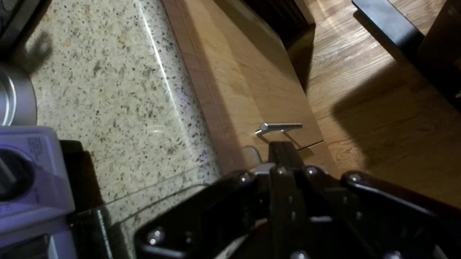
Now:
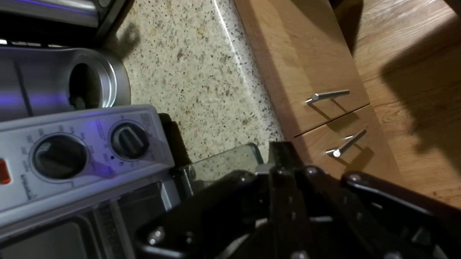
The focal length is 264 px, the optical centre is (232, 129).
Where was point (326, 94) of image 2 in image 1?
[277, 125]
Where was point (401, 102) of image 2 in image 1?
[353, 140]
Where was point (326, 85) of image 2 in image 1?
[278, 118]
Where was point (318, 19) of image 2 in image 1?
[270, 55]
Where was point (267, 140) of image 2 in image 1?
[195, 175]
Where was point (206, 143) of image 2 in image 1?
[124, 180]
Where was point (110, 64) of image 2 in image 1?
[10, 80]
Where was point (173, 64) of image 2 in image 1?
[89, 80]
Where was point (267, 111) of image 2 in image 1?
[198, 137]
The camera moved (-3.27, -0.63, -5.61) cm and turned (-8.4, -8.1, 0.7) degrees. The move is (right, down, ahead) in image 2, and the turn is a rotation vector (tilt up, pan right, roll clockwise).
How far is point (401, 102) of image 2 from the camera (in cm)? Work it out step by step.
In image 1: (353, 140)
Lens distortion: small
With the camera's turn undone = (353, 140) rotated by (8.4, 8.1, -0.7) degrees = (402, 99)
Disparity in y = 99 - 102 = -3 px, too small to triangulate
Estimated depth ≈ 89.5 cm
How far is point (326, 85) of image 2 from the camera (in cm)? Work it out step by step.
In image 1: (278, 118)
Lens distortion: small
With the camera's turn undone = (278, 118) rotated by (8.4, 8.1, -0.7) degrees = (319, 77)
Disparity in y = 77 - 85 = -8 px, too small to triangulate
Estimated depth ≈ 55.4 cm
